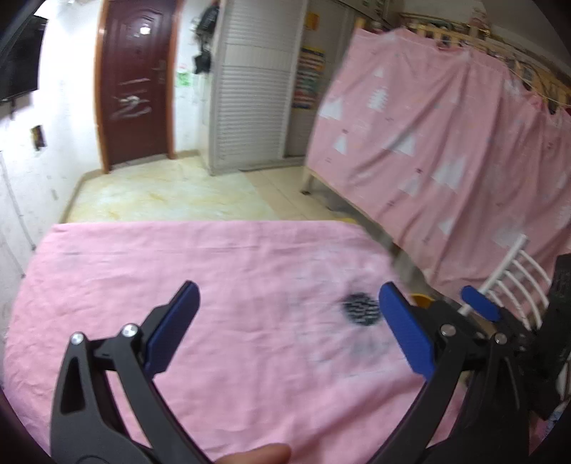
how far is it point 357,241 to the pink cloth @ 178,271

I'd say 10.0 inches.

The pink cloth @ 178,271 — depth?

Around 9.3 inches.

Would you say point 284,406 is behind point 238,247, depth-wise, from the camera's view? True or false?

false

